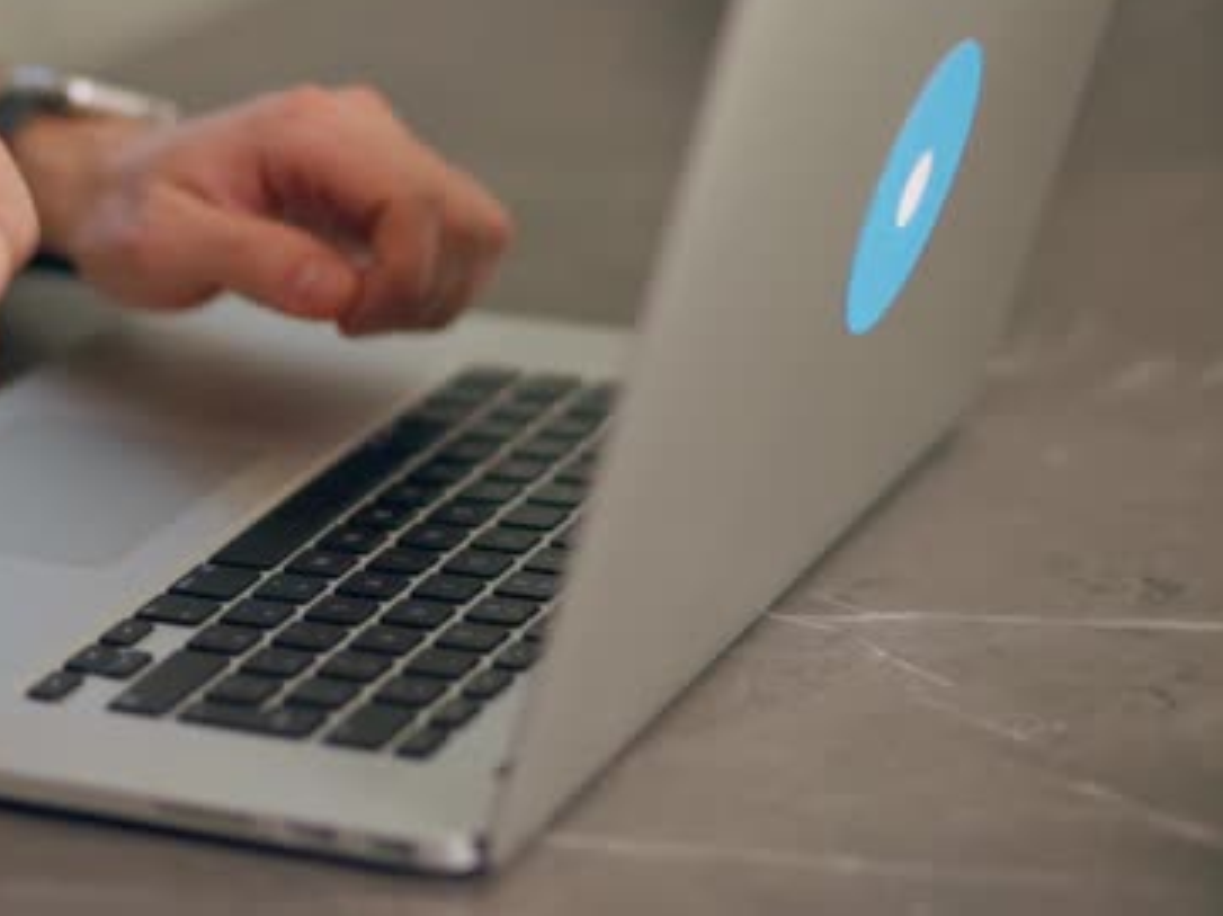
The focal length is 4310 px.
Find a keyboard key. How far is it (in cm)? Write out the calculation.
Position in the image: (315, 505)
Endpoints: (214, 562), (407, 444)
Apparent size = √((407 − 214)² + (562 − 444)²) = 226 px
Physical size ≈ 6.0 cm
Distance from the camera = focal length × physical size ÷ apparent size = 4310 × 6.0 ÷ 226 = 114.4 cm
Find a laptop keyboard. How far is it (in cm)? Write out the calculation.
Position in the image: (380, 579)
Endpoints: (42, 701), (609, 410)
Apparent size = √((609 − 42)² + (701 − 410)²) = 637 px
Physical size ≈ 15.9 cm
Distance from the camera = focal length × physical size ÷ apparent size = 4310 × 15.9 ÷ 637 = 107.6 cm
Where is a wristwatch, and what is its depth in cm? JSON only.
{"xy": [65, 103], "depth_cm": 138.1}
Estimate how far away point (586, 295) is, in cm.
138.5
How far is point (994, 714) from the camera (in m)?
1.037
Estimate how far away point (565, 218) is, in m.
1.473
